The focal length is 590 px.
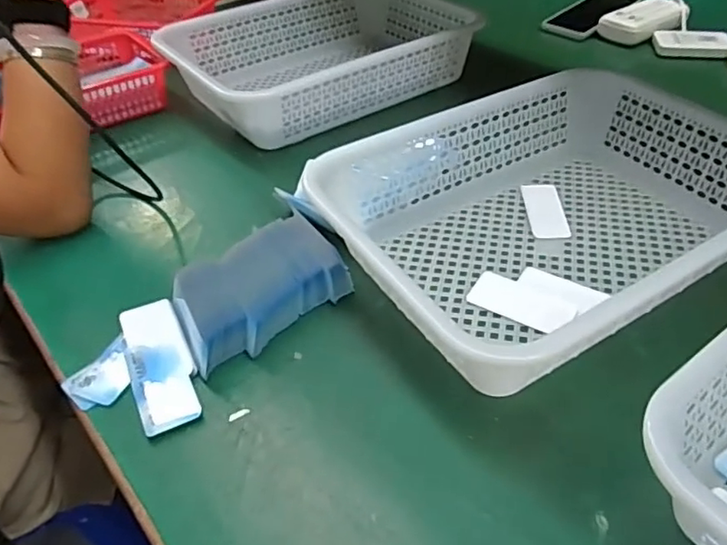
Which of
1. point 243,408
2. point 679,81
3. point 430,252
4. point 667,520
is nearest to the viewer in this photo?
point 667,520

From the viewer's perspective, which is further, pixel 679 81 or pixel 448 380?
pixel 679 81

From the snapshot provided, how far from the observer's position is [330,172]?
0.481 meters

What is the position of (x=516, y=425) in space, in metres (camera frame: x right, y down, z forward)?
(0.101, 0.101, 0.377)

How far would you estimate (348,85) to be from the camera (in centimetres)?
66.2

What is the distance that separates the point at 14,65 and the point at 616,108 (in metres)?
0.558

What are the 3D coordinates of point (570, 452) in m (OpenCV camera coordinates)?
(0.131, 0.114, 0.359)

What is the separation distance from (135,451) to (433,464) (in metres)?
0.190

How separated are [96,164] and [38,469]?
336mm

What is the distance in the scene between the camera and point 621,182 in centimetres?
57.2

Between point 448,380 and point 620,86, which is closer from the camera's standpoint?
point 448,380

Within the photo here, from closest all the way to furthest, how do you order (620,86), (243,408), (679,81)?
(243,408)
(620,86)
(679,81)

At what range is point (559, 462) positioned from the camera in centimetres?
35.6

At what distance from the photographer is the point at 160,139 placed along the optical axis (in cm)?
72.3

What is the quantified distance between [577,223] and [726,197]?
5.39 inches

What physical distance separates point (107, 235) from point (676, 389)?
1.663 ft

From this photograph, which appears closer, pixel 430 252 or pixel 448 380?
pixel 448 380

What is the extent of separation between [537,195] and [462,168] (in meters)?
0.079

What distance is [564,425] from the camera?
0.372 meters

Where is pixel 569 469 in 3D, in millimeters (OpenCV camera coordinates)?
(127, 122, 352)

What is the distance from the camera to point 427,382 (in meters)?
0.409

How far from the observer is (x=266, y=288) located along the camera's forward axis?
1.445 ft

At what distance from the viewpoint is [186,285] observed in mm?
455
